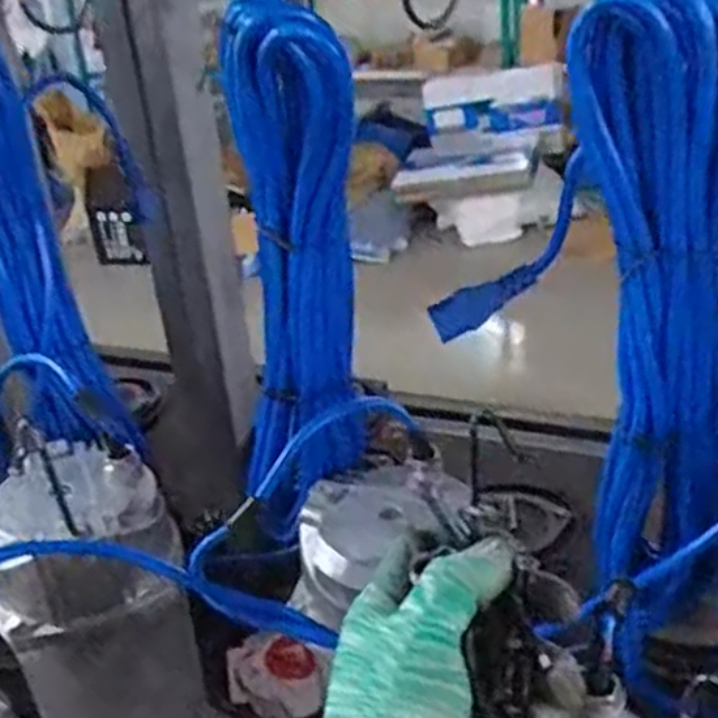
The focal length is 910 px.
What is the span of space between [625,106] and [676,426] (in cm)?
17.5

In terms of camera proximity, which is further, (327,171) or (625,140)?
(327,171)

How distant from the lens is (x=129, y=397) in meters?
1.08

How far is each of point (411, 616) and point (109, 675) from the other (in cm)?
38.9

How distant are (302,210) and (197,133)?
1.279 ft

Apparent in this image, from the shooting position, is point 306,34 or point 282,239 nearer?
point 306,34

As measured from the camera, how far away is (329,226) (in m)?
0.52

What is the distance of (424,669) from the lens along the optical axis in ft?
1.10

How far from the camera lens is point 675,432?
47.8cm

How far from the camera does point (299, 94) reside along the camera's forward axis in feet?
1.51

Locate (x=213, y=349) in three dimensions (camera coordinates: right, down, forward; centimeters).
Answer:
(-16.1, -1.1, 100.5)

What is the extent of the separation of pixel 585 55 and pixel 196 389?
0.73 metres

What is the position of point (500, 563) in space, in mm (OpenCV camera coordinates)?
(58, 84, 371)

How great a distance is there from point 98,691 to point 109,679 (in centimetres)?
1.0

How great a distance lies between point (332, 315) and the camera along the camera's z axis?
562 mm

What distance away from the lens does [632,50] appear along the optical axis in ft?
1.26

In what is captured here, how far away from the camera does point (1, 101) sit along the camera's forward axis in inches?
23.51

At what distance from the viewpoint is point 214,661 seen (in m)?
0.90

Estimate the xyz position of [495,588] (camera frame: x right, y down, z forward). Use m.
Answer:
(0.055, 0.093, 0.366)

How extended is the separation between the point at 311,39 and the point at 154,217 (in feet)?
1.48

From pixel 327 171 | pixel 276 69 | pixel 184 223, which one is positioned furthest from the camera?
pixel 184 223

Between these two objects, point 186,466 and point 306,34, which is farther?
point 186,466

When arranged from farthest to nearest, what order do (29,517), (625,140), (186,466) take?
(186,466) → (29,517) → (625,140)
